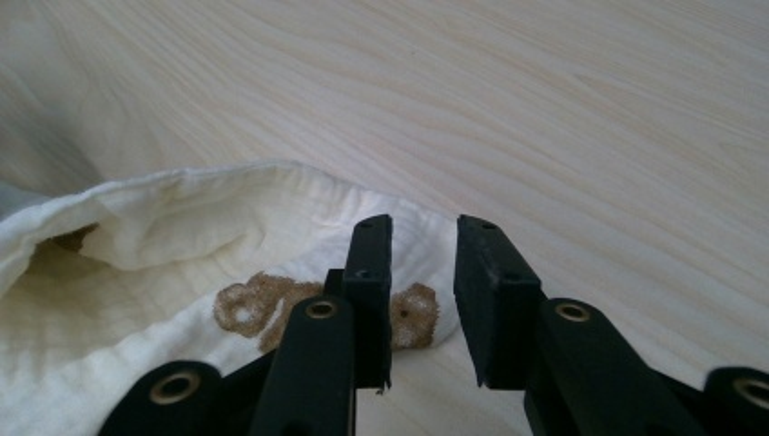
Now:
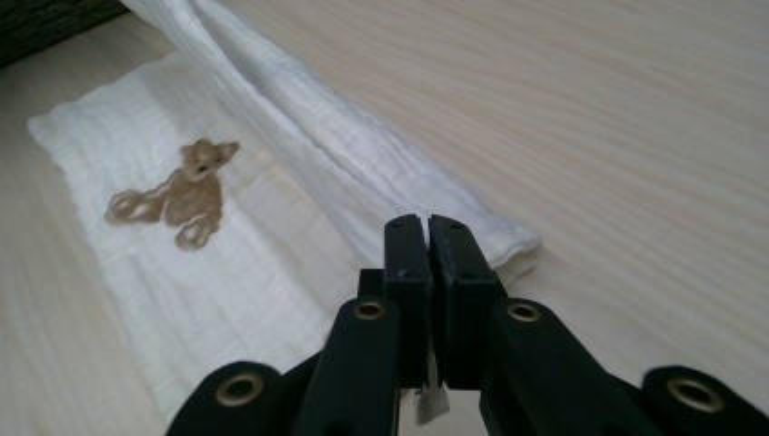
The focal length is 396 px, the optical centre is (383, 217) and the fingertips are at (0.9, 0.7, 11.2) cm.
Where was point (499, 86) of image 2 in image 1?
[394, 103]
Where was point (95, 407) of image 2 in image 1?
out of view
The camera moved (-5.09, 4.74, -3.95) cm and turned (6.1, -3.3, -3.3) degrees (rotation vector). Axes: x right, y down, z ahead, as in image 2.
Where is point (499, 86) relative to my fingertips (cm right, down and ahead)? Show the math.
In image 1: (394, 103)
Lens distortion: small
With the camera's turn undone = (394, 103) rotated by (-6.1, 3.3, 3.3) degrees = (422, 149)
Shift in x = 422 - 499 = -77 px
Pixels from centre = 422 - 383 = 39 px
Depth = (focal length * move right - pixels from centre * move ahead) / shift = (396 * (-5.09) - 39 * (-3.95)) / (-77) = (-2015.64 - (-154.05)) / (-77) = -1861.59 / (-77) = 24.2 cm
Right of the camera = (x - centre x) * depth / focal length = (499 - 383) * 24.2 / 396 = 7.1 cm
Down from the camera = (y - centre y) * depth / focal length = (86 - 217) * 24.2 / 396 = -8.0 cm
Offset = (right, down, depth) - fingertips = (7.1, -8.0, 24.2) - (0.9, 0.7, 11.2) = (6.2, -8.7, 13.0) cm
Between the fingers? no
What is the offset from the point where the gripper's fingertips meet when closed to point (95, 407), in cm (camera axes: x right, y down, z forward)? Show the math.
In image 1: out of view, so can't triangulate
Depth: about 16.1 cm
Right of the camera: about -11.9 cm
Down from the camera: about 7.8 cm
Offset = (right, down, depth) - fingertips = (-11.9, 7.8, 16.1) - (0.9, 0.7, 11.2) = (-12.8, 7.1, 4.9) cm
Between the fingers? no
